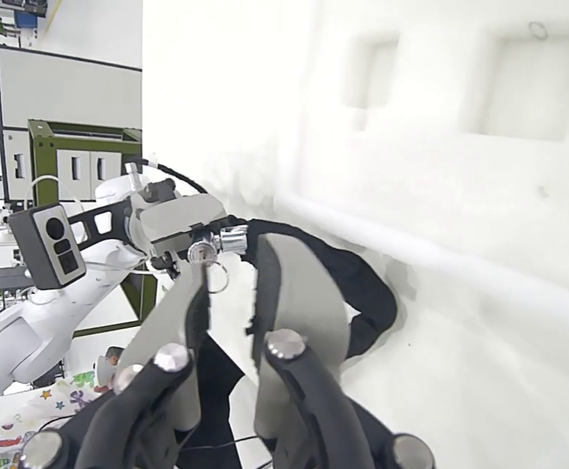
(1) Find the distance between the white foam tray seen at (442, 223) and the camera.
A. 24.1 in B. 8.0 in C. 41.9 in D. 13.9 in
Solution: B.
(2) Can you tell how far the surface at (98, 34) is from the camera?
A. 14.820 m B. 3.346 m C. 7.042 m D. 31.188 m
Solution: B.
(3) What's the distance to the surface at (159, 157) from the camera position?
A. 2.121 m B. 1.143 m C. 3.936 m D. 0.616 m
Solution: D.
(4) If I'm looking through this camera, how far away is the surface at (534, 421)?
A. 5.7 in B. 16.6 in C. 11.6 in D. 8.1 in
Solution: D.
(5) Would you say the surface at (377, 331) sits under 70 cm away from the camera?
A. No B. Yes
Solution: B.
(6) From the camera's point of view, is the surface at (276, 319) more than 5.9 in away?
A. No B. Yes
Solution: A.
